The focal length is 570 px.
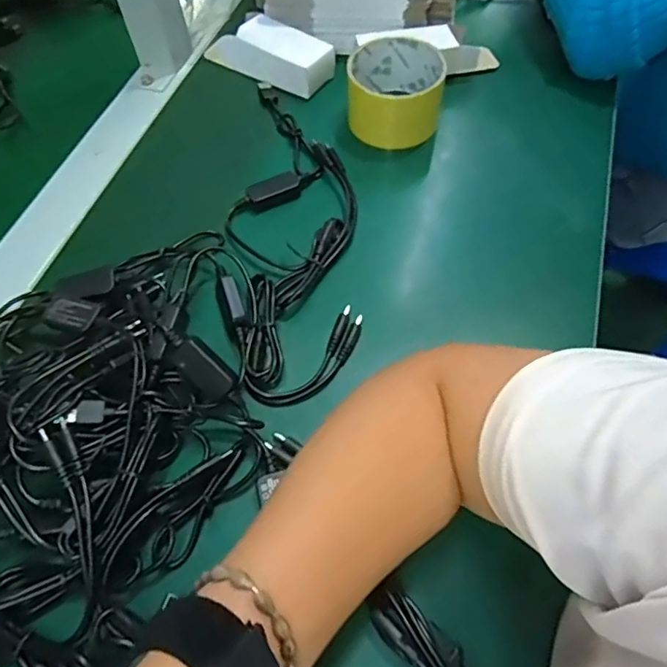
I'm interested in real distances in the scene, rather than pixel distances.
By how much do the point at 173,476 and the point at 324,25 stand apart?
1.410 ft

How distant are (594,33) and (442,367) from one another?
375mm

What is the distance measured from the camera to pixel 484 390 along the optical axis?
0.934ft

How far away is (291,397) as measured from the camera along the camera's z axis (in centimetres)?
37.7

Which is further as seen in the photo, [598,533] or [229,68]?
[229,68]

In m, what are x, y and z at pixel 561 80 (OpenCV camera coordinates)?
(0.213, -0.237, 0.517)

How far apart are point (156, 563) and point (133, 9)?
0.46 meters

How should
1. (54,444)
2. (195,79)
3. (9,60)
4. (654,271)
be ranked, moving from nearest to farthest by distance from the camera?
(54,444) < (195,79) < (9,60) < (654,271)

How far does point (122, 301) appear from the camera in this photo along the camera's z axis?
39.8 cm

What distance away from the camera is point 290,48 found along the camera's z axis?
1.665 ft

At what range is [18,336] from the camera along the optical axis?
1.279ft

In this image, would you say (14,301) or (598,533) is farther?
(14,301)

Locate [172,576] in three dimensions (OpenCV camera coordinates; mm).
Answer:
(-90, 134, 329)

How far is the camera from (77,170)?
491 millimetres

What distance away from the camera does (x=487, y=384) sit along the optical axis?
0.29 meters

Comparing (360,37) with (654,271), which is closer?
(360,37)

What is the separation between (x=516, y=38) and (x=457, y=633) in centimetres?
52.6

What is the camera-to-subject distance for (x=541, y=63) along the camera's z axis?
52.8cm

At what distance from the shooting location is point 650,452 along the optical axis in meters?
0.19

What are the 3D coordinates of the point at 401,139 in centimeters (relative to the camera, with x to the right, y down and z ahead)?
(5.8, -16.7, 47.6)

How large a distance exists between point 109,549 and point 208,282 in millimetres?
191

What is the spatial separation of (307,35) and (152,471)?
0.41 m

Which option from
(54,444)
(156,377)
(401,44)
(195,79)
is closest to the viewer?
(54,444)
